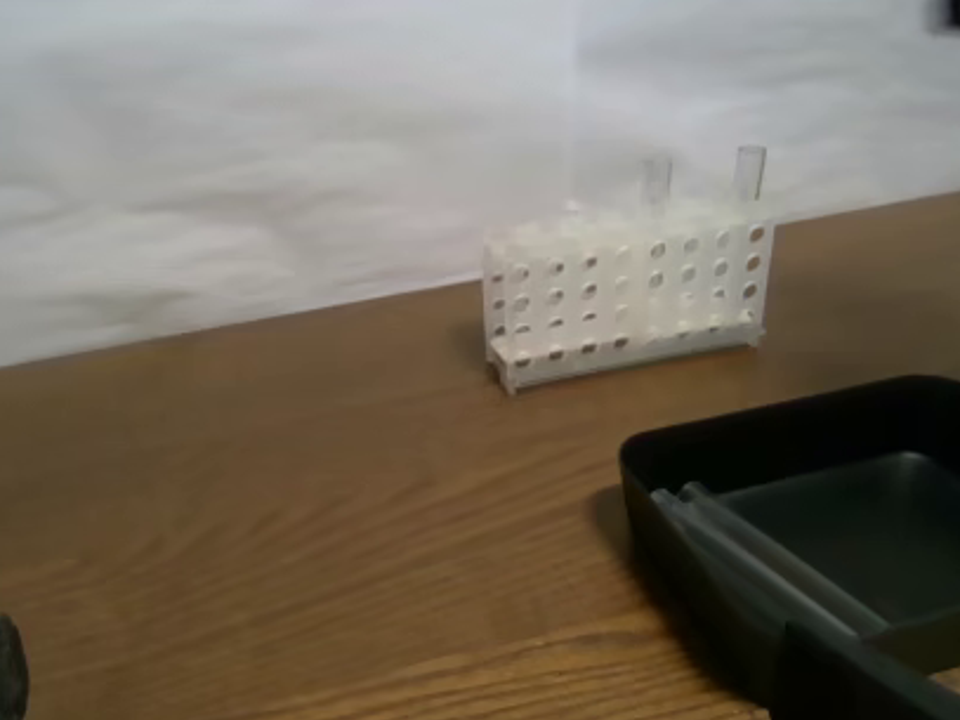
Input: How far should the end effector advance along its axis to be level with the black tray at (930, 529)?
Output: 0.223 meters
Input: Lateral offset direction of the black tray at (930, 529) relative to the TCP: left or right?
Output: right
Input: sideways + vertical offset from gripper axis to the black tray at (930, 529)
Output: right by 0.231 meters, down by 0.140 meters
